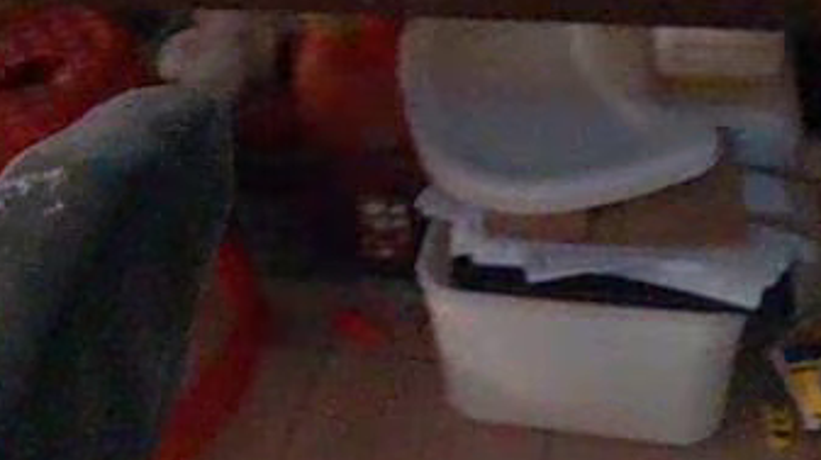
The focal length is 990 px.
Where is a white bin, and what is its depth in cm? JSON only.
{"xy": [632, 373], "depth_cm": 93.2}
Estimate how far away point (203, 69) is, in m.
1.118
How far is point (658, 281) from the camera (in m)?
0.879
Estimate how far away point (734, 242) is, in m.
0.879
